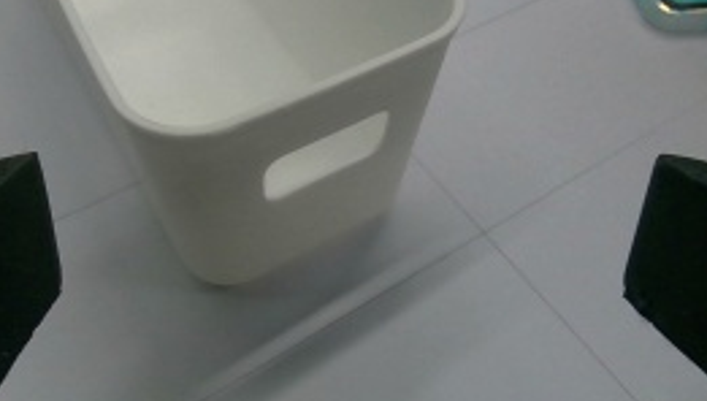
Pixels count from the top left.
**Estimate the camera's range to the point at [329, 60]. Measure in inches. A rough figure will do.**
Looks like 10 in.

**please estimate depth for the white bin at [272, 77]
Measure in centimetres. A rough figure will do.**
27 cm.

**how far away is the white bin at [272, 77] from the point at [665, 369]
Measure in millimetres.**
Roughly 194 mm.

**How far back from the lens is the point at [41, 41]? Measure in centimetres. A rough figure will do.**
28 cm, roughly.

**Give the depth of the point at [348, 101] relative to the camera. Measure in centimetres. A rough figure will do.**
The point at [348, 101] sits about 15 cm away.

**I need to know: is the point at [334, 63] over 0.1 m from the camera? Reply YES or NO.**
YES

